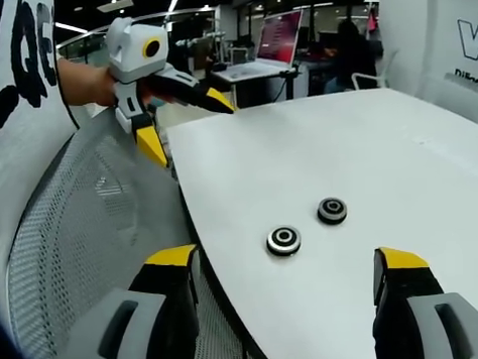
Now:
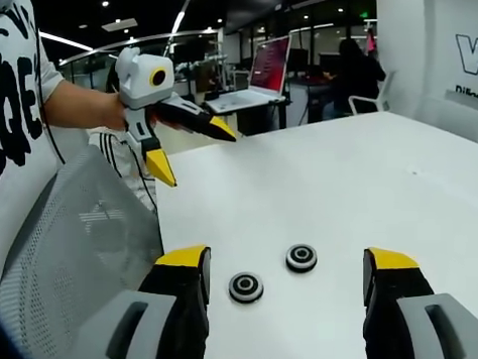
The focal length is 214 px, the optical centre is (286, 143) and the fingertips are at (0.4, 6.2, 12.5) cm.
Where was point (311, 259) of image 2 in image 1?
[341, 211]
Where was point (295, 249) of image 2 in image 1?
[327, 202]
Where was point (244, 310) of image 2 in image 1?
[281, 265]
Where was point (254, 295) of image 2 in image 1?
[292, 248]
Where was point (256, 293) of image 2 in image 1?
[294, 245]
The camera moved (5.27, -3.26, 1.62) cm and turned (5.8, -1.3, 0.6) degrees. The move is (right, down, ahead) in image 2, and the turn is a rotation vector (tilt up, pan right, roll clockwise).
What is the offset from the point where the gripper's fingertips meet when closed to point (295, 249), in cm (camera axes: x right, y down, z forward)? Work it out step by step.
Same point in image 1: (327, 202)
Lens distortion: large, but it has little effect on this depth
With the camera's turn undone = (327, 202) rotated by (-5.8, 1.3, -0.6) degrees = (334, 226)
Disparity in x = 334 − 295 = 39 px
Pixels from centre = 334 − 286 = 48 px
Depth = (focal length × move right − pixels from centre × move ahead) / disparity = (214 × 5.27 − 48 × 1.62) / 39 = (1127.78 − 77.76) / 39 = 1050.02 / 39 = 26.9 cm
Right of the camera ≈ 1.3 cm
Down from the camera ≈ 14.7 cm
Offset = (right, down, depth) − fingertips = (1.3, 14.7, 26.9) − (0.4, 6.2, 12.5) = (0.9, 8.5, 14.4) cm
Is that point where the fingertips would close? no
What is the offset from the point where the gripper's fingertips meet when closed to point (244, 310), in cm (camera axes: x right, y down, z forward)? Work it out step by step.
Same point in image 1: (281, 265)
Lens distortion: too large to triangulate
Depth by eye ≈ 19.5 cm
Right of the camera ≈ -5.0 cm
Down from the camera ≈ 20.0 cm
Offset = (right, down, depth) − fingertips = (-5.0, 20.0, 19.5) − (0.4, 6.2, 12.5) = (-5.4, 13.8, 7.0) cm
Is that point where the fingertips would close? no
